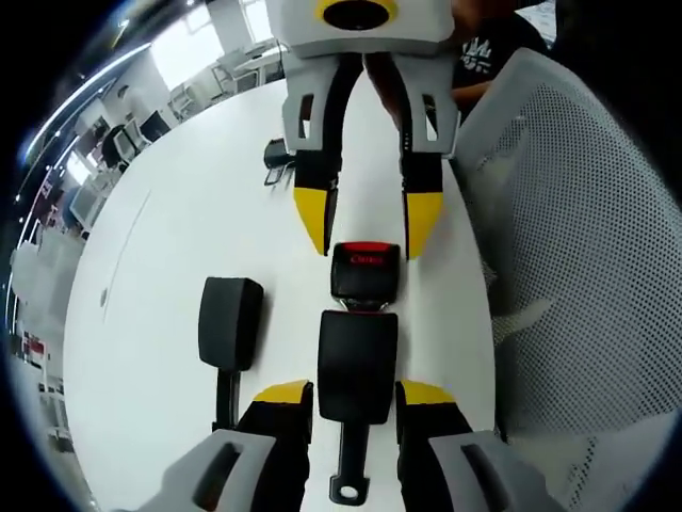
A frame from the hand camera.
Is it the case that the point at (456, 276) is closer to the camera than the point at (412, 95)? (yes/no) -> No
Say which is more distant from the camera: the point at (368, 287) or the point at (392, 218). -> The point at (392, 218)
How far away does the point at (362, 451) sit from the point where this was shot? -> 12.3 cm
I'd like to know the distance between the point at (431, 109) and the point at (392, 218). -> 11.3 cm
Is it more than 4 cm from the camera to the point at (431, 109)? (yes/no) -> Yes
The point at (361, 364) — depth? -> 12.6 cm
